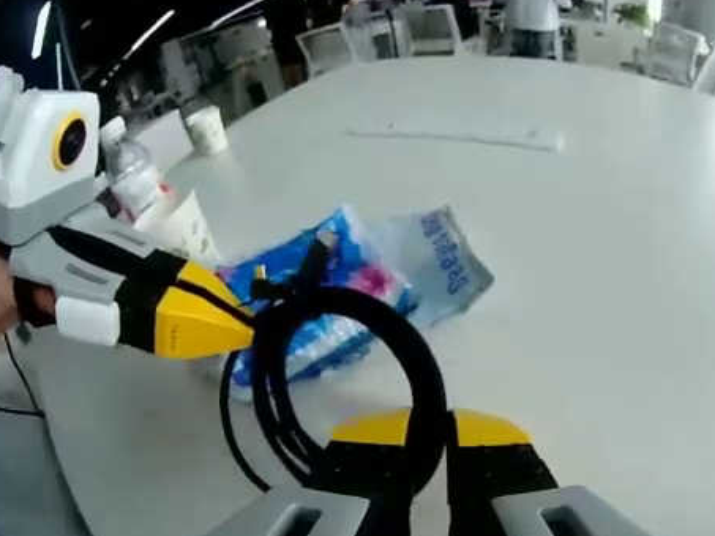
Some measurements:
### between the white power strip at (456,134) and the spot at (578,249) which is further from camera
Seen from the camera, of the white power strip at (456,134) and the spot at (578,249) the further one is the white power strip at (456,134).

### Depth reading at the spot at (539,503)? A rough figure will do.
From the viewpoint of this photo, the spot at (539,503) is 5cm away.

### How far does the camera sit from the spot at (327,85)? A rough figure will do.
The spot at (327,85) appears at a camera distance of 79cm.

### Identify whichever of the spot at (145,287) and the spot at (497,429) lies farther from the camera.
Given the spot at (145,287) and the spot at (497,429), the farther one from the lens is the spot at (145,287).

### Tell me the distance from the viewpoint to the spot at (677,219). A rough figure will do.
From the viewpoint of this photo, the spot at (677,219) is 20cm away.

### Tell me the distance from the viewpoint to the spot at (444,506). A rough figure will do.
The spot at (444,506) appears at a camera distance of 13cm.

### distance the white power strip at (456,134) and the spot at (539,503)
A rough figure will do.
From the white power strip at (456,134) to the spot at (539,503) it is 42cm.

